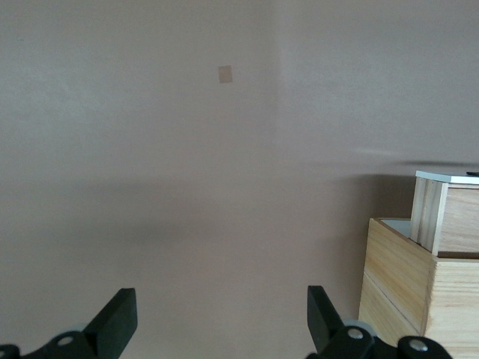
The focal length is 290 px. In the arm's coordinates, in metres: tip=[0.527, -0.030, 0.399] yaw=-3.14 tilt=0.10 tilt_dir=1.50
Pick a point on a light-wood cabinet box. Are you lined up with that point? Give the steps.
Light-wood cabinet box: at (444, 217)
Going straight down, the gripper lands at: (238, 176)
Gap right in the image ≈ 0.313 m
Gap up in the image ≈ -0.043 m
Image right, in the arm's axes = (cos(yaw), sin(yaw)) = (cos(-3.14), sin(-3.14)) = (-1.000, -0.002)
Image up, in the arm's axes = (-sin(yaw), cos(yaw)) = (0.002, -1.000)
Move = gap right · image right + gap up · image up = 0.313 · (-1.000, -0.002) + (-0.043) · (0.002, -1.000) = (-0.313, 0.042) m
New position = tip + move = (0.527, -0.030) + (-0.313, 0.042) = (0.214, 0.012) m
Distance to move = √((-0.313)² + 0.042²) = 0.316 m
Lined up (within 0.02 m)? 0.316 ≥ 0.02, so no
